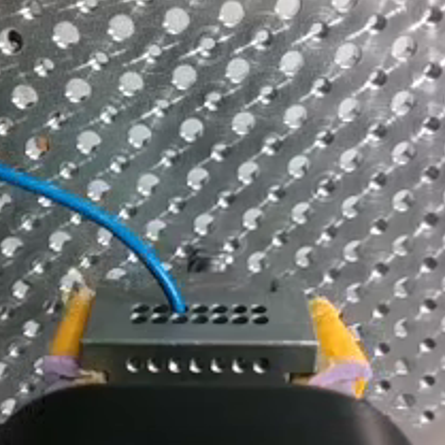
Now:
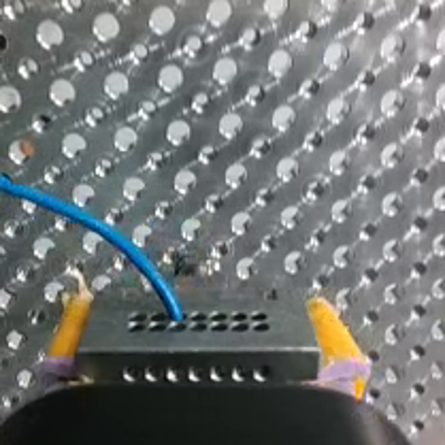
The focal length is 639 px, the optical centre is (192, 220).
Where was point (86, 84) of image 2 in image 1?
[101, 82]
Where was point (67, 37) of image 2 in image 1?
[82, 37]
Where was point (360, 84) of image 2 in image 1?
[372, 83]
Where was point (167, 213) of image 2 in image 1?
[180, 209]
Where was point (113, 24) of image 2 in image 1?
[128, 24]
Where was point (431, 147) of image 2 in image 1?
[442, 146]
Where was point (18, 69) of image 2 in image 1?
[34, 67]
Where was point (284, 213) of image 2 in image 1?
[295, 209]
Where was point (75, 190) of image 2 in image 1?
[90, 185]
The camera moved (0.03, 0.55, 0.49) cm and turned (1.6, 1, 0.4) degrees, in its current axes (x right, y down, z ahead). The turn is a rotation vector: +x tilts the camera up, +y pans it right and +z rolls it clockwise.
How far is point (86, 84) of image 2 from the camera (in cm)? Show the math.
Match in image 1: (101, 82)
Lens distortion: small
Without the rotation = (101, 82) rotated by (-1.6, -1, -0.4) degrees = (89, 101)
Disparity in y = 101 - 84 = 17 px
Pixels from centre = 101 - 220 = -119 px
Depth = (focal length * move down - pixels from centre * move ahead) / disparity = (639 * 0.55 - (-119) * 0.49) / 17 = (351.45 - (-58.31)) / 17 = 409.76 / 17 = 24.1 cm
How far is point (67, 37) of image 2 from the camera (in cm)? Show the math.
Match in image 1: (82, 37)
Lens distortion: small
Without the rotation = (82, 37) rotated by (-1.6, -1, -0.4) degrees = (70, 56)
Disparity in y = 56 - 37 = 19 px
Pixels from centre = 56 - 220 = -164 px
Depth = (focal length * move down - pixels from centre * move ahead) / disparity = (639 * 0.55 - (-164) * 0.49) / 19 = (351.45 - (-80.36)) / 19 = 431.81 / 19 = 22.7 cm
